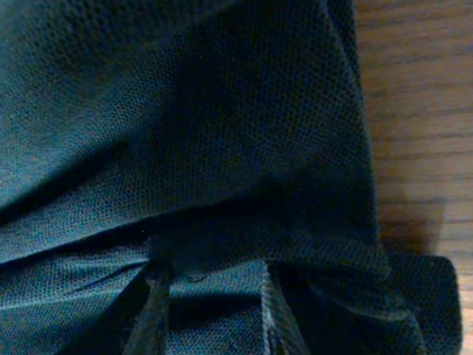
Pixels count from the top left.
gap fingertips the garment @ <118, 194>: 3.5 cm
